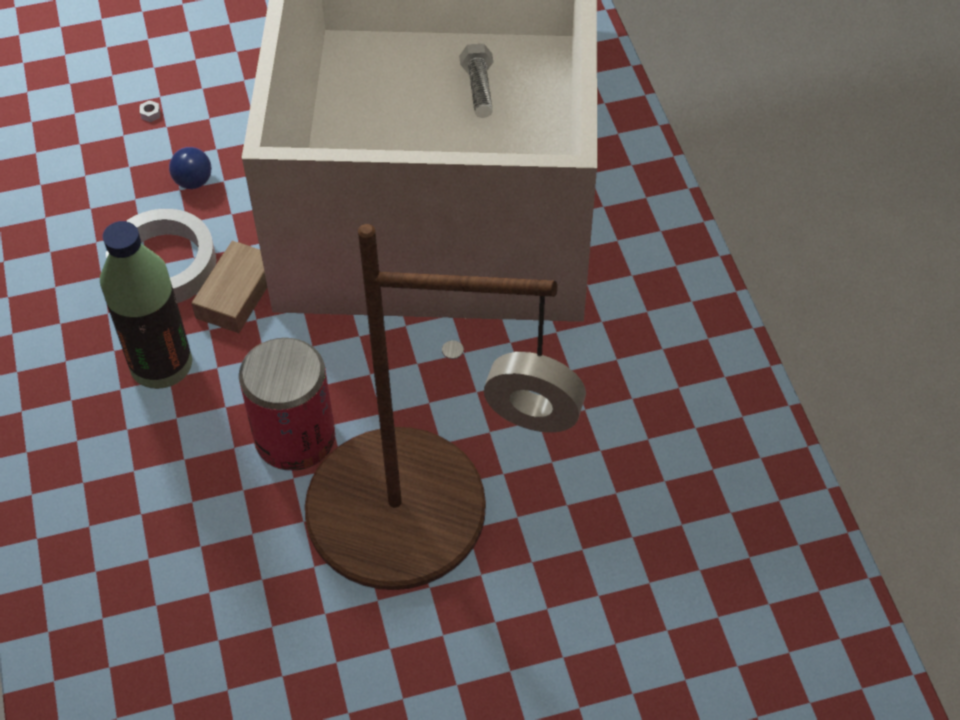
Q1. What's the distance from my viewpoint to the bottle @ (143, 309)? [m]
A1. About 1.31m.

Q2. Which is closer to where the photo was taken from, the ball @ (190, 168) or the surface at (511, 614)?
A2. The surface at (511, 614).

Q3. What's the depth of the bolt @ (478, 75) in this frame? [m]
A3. About 1.60m.

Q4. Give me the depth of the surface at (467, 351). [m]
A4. About 1.43m.

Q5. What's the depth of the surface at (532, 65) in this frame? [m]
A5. About 1.64m.

